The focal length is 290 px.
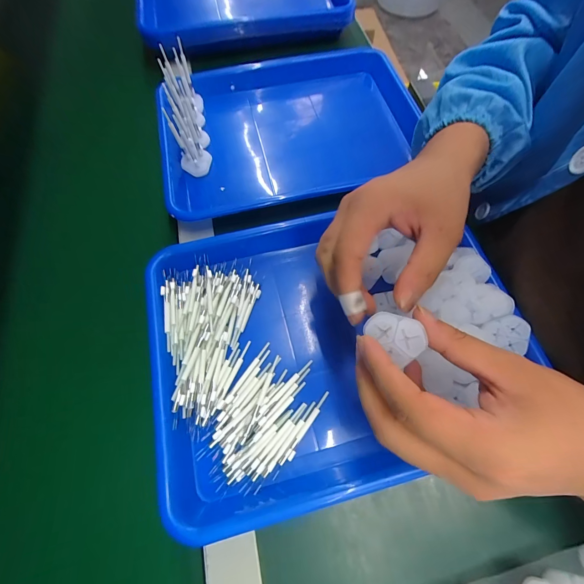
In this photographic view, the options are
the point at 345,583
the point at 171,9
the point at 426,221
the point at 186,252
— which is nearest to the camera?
the point at 426,221

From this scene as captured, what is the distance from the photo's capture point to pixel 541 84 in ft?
0.847

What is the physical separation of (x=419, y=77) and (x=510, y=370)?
224.7 centimetres

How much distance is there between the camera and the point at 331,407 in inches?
10.37

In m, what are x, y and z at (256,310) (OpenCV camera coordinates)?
(-0.036, 0.019, 0.293)

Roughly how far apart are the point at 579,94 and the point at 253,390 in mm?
343

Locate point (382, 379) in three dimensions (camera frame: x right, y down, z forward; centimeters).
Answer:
(5.2, 5.0, 16.6)

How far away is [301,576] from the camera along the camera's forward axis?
0.229 meters

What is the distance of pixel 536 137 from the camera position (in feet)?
0.814

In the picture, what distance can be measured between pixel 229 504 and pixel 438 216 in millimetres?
266

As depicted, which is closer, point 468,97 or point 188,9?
point 468,97

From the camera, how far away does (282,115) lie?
1.350 feet

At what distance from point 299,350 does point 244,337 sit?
0.178 feet

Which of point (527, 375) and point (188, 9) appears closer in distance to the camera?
point (527, 375)

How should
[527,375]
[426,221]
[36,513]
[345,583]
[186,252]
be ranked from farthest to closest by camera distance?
[36,513]
[186,252]
[345,583]
[426,221]
[527,375]

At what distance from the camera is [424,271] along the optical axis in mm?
190

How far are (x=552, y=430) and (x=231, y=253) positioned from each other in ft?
0.904

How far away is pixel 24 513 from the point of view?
1.888 ft

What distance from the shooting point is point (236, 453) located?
238 millimetres

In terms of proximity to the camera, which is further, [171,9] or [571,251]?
[171,9]

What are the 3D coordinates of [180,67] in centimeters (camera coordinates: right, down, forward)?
(-14.2, -28.5, 36.8)

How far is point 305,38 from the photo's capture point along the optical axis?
0.472 metres

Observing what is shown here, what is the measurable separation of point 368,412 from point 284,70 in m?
0.468
